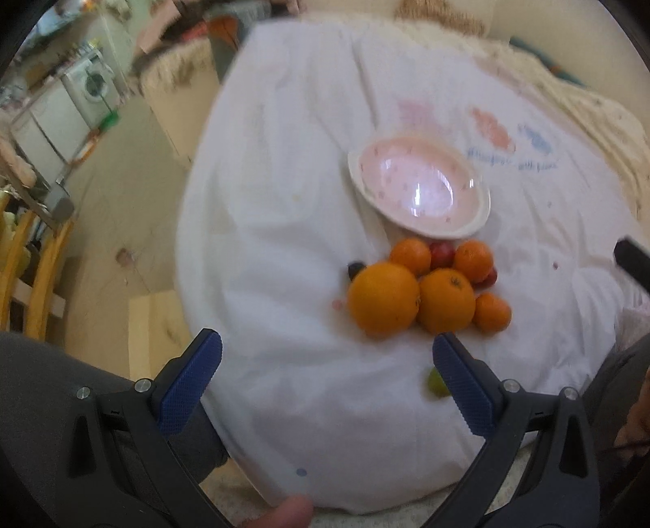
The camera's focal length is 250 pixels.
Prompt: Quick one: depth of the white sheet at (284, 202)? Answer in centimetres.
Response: 25.6 centimetres.

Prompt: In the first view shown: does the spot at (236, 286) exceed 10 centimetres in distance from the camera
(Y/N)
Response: Y.

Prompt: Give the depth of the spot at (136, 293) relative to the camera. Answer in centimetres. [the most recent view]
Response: 73.0 centimetres.

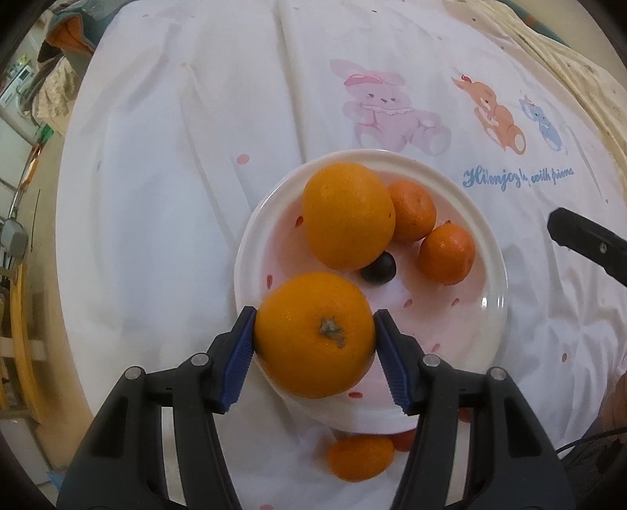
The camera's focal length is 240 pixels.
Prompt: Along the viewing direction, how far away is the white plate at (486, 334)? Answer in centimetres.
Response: 13.9 centimetres.

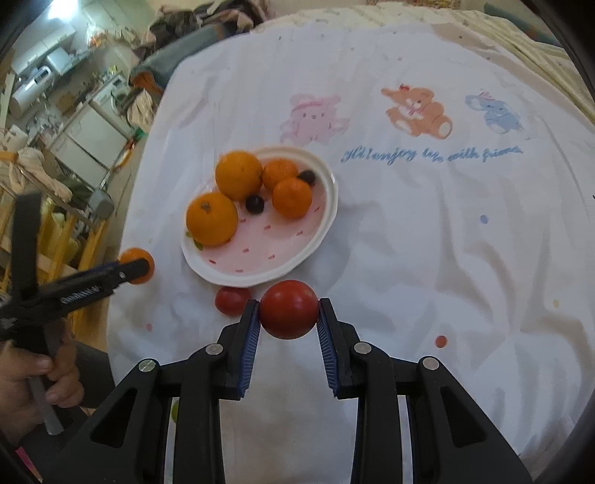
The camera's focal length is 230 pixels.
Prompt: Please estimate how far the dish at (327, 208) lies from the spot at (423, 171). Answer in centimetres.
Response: 12.4 centimetres.

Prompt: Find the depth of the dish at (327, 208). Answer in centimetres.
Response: 23.1 centimetres.

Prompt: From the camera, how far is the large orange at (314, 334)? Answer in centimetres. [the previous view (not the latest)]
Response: 9.0 centimetres.

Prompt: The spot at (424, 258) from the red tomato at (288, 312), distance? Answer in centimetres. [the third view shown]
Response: 15.0 centimetres.

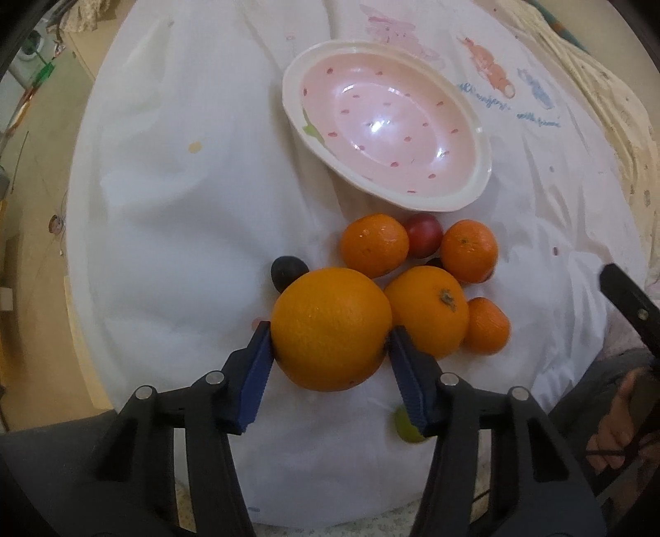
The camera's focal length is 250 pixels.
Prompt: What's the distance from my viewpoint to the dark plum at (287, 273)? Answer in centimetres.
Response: 13.8 centimetres.

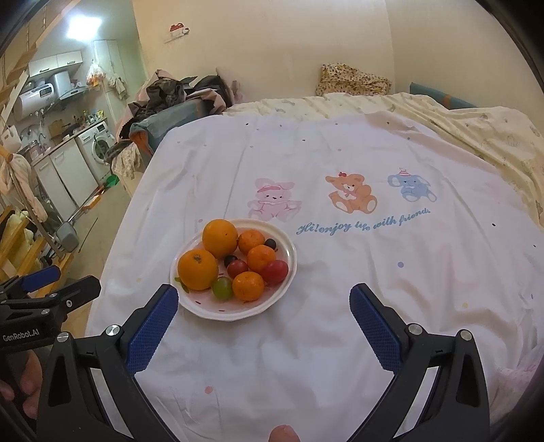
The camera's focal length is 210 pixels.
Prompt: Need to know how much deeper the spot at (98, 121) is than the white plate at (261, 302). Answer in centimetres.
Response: 164.3 centimetres.

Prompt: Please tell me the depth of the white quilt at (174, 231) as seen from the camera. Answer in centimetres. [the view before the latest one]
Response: 12.8 centimetres.

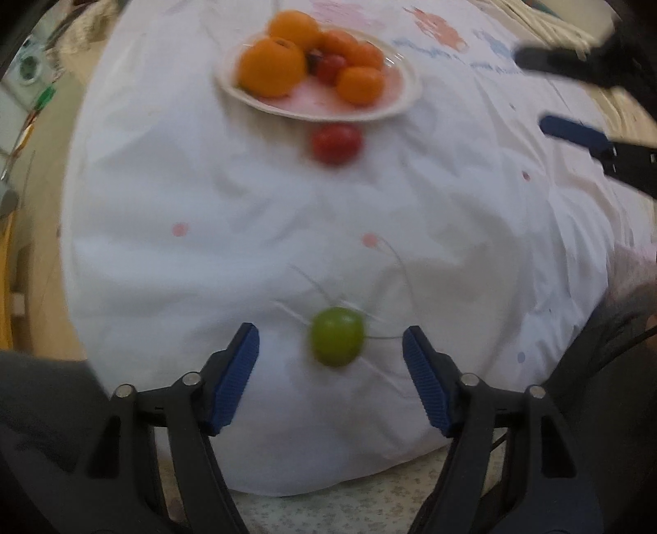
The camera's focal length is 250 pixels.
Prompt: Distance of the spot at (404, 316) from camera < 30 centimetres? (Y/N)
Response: Y.

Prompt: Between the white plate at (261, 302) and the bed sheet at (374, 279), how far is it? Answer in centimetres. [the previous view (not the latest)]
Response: 16.1 centimetres.

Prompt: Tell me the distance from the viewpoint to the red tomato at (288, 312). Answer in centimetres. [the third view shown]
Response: 10.6 centimetres.

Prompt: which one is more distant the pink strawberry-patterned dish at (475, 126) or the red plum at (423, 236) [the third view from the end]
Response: The pink strawberry-patterned dish.

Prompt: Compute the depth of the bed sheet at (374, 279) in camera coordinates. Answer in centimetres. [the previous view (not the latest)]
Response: 26.1 centimetres.

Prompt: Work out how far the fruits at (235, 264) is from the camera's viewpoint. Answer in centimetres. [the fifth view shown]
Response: 30.5 centimetres.

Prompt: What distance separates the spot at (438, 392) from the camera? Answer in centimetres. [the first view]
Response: 17.0 centimetres.

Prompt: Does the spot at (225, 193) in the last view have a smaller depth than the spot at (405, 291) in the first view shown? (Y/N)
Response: Y.

